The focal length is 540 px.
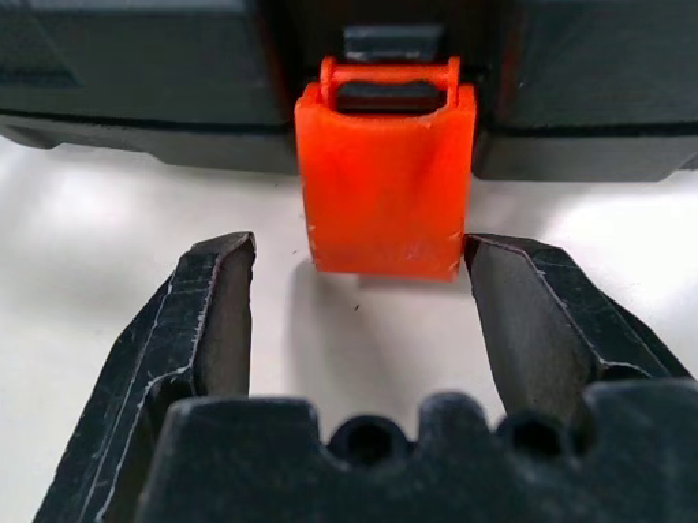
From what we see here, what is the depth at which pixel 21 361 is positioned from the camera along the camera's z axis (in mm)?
125

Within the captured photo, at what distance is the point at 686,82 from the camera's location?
76 millimetres

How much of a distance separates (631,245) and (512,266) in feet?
0.12

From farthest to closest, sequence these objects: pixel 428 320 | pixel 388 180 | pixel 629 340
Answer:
pixel 428 320 → pixel 388 180 → pixel 629 340

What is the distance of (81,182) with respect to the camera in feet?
0.46

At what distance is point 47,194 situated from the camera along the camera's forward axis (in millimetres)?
140

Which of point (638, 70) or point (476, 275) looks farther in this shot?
point (476, 275)

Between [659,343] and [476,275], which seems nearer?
[659,343]

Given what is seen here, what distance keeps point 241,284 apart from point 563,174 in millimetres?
69

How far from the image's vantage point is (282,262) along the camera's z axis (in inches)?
4.84

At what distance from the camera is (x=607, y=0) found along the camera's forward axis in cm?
6.3

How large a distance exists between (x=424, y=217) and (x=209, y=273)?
41 millimetres

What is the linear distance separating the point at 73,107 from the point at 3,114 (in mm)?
26

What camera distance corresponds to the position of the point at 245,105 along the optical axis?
0.09 metres

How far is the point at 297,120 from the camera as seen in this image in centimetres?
8.8

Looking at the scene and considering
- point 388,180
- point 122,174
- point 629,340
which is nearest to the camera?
point 629,340

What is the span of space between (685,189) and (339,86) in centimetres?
8.0

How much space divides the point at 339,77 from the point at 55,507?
0.226 ft

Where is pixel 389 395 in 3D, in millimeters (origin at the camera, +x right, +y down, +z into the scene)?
(8, 27, 113)

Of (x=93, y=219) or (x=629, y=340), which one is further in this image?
(x=93, y=219)

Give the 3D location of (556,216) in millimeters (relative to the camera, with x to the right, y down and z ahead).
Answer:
(43, -10, 115)

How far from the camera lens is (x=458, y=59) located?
82mm

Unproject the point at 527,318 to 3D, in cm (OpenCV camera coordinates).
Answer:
(2.8, 0.9, 8.6)
